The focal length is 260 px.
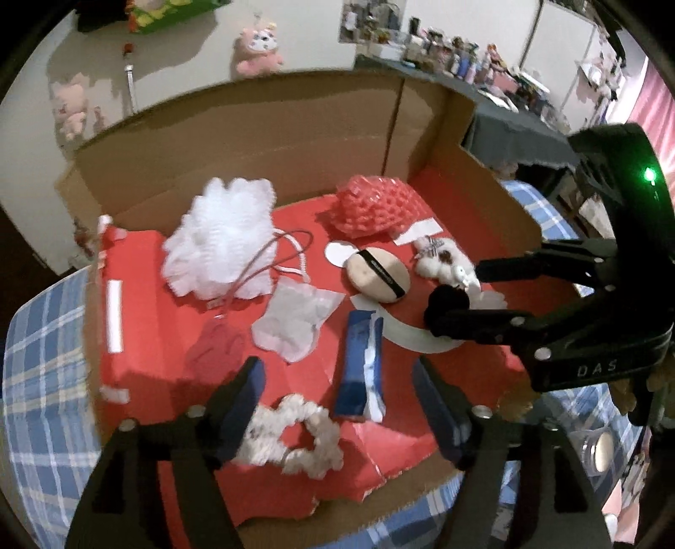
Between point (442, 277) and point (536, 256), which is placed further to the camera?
point (442, 277)

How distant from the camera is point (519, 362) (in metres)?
0.192

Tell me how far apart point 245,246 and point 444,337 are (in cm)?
16.7

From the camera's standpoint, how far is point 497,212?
216mm

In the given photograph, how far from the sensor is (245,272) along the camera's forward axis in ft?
0.538

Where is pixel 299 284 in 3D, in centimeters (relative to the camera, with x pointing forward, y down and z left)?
(19.5, -0.7, 2.9)

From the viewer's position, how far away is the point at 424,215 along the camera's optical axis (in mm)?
273

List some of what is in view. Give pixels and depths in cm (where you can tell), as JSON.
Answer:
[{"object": "blue plaid cloth", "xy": [42, 381]}, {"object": "white packet", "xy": [295, 316], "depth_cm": 18.1}, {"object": "small jar", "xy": [599, 447]}, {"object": "cardboard box", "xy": [254, 139], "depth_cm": 17.4}, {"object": "folded blue cloth", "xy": [357, 367], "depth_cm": 16.3}, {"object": "white scrunchie", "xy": [295, 436], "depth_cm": 15.2}]

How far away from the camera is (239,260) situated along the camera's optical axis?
0.518ft

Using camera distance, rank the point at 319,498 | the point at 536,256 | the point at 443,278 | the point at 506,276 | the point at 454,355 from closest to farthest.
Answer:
the point at 319,498, the point at 536,256, the point at 506,276, the point at 454,355, the point at 443,278

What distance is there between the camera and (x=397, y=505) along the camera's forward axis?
0.106 meters

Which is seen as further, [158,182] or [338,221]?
[338,221]

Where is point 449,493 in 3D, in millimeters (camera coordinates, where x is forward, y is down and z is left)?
(138, 151, -84)

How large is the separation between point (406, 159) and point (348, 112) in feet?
0.331

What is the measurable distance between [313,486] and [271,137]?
10.11 inches

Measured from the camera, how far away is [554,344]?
7.9 cm

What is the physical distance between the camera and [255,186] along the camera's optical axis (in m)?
0.168

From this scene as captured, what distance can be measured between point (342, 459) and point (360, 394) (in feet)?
0.142
